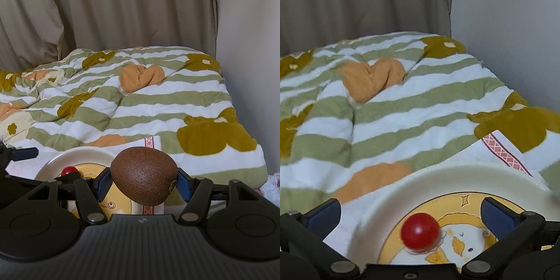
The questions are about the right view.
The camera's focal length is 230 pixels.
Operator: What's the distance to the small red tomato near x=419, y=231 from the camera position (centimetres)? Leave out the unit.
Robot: 17.5
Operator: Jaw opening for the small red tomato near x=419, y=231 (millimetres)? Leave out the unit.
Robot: 33
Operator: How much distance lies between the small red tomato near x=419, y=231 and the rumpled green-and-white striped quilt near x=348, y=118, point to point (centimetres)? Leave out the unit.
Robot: 46.4
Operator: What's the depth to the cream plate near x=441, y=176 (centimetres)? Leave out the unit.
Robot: 21.0
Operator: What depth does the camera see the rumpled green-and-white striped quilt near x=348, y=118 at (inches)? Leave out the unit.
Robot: 22.9
